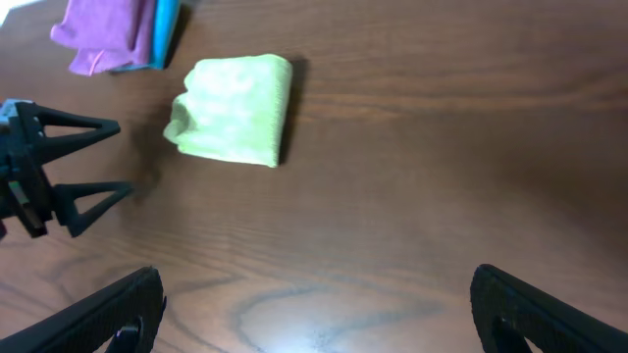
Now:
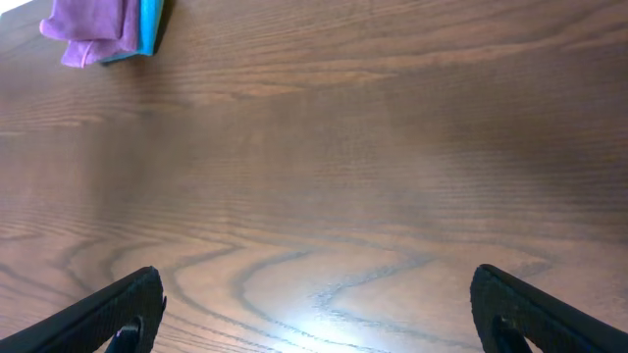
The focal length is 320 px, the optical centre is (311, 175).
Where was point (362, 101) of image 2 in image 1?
[374, 139]
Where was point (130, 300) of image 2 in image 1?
on the gripper
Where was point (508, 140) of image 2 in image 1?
[519, 194]
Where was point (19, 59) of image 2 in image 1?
[24, 58]
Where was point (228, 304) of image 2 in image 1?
[224, 335]
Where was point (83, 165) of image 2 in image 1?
[83, 175]
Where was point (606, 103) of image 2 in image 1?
[619, 166]
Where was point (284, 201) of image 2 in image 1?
[288, 234]
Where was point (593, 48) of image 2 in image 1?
[606, 110]
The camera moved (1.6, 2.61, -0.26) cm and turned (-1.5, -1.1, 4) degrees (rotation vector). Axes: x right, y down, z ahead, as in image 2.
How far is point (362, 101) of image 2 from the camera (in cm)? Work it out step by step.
In image 1: (374, 139)
Lens distortion: small
Without the rotation = (374, 139) rotated by (1.5, 1.1, -4) degrees = (378, 126)
Disparity in y = 126 - 101 = 25 px
Pixels from centre = 126 - 175 = -49 px
Depth = (focal length * move down - pixels from centre * move ahead) / disparity = (320 * 2.61 - (-49) * (-0.26)) / 25 = (835.2 - 12.74) / 25 = 822.46 / 25 = 32.9 cm
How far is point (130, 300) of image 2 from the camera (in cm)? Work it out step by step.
In image 1: it moves with the camera, so can't triangulate
Estimated depth: about 8.1 cm
